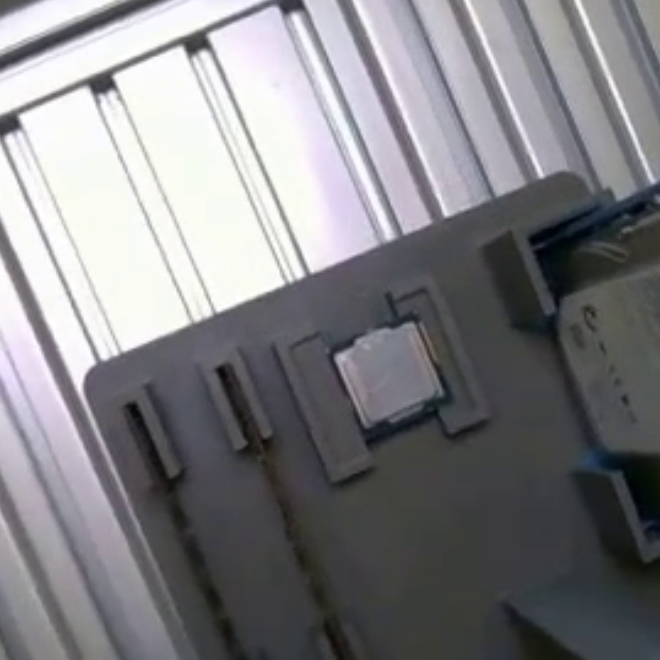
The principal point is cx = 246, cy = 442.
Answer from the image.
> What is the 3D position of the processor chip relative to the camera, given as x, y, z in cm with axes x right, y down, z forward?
(5.2, -2.4, 35.4)
